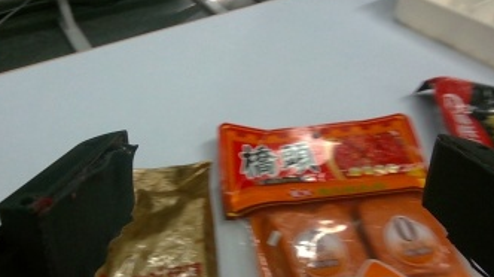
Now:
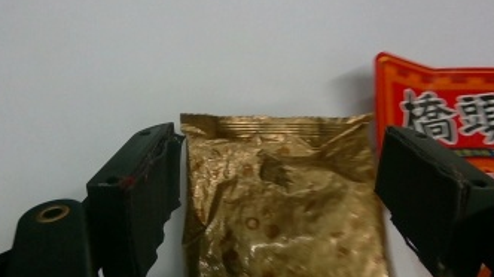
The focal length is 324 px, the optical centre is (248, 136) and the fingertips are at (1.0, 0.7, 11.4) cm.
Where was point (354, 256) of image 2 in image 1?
[185, 243]
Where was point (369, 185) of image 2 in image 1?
[202, 201]
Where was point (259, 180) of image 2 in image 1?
[136, 207]
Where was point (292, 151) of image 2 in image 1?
[161, 188]
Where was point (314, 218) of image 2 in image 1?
[164, 223]
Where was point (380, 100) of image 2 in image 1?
[222, 153]
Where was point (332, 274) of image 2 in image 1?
[169, 254]
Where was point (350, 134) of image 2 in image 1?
[200, 174]
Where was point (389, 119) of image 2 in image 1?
[230, 164]
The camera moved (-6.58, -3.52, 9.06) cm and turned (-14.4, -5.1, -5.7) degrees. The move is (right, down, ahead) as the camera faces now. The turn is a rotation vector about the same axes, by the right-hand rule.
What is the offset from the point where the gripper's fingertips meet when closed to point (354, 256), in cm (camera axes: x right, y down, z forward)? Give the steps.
Same point in image 1: (185, 243)
Lens distortion: small
Without the rotation = (185, 243) rotated by (14.4, 5.1, 5.7) degrees = (211, 152)
Parallax in x = 211 - 354 = -143 px
Pixels from centre = 211 - 248 = -37 px
Depth = (focal length · move right - pixels from centre · move ahead) / parallax = (324 · (-6.58) - (-37) · 9.06) / (-143) = (-2131.92 - (-335.22)) / (-143) = -1796.7 / (-143) = 12.6 cm
Right of the camera = (x - centre x) · depth / focal length = (354 - 248) · 12.6 / 324 = 4.1 cm
Down from the camera = (y - centre y) · depth / focal length = (256 - 136) · 12.6 / 324 = 4.7 cm
From the fingertips = (right, down, depth) - fingertips = (4.1, 4.7, 12.6) - (1.0, 0.7, 11.4) = (3.1, 4.0, 1.2) cm
Between the fingers? no
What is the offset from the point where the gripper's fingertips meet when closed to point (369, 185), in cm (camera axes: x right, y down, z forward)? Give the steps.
Same point in image 1: (202, 201)
Lens distortion: small
Without the rotation = (202, 201) rotated by (14.4, 5.1, 5.7) degrees = (230, 115)
Parallax in x = 230 - 369 = -139 px
Pixels from centre = 230 - 248 = -18 px
Depth = (focal length · move right - pixels from centre · move ahead) / parallax = (324 · (-6.58) - (-18) · 9.06) / (-139) = (-2131.92 - (-163.08)) / (-139) = -1968.84 / (-139) = 14.2 cm
Right of the camera = (x - centre x) · depth / focal length = (369 - 248) · 14.2 / 324 = 5.3 cm
Down from the camera = (y - centre y) · depth / focal length = (185 - 136) · 14.2 / 324 = 2.1 cm
From the fingertips = (right, down, depth) - fingertips = (5.3, 2.1, 14.2) - (1.0, 0.7, 11.4) = (4.3, 1.4, 2.8) cm
Between the fingers? no
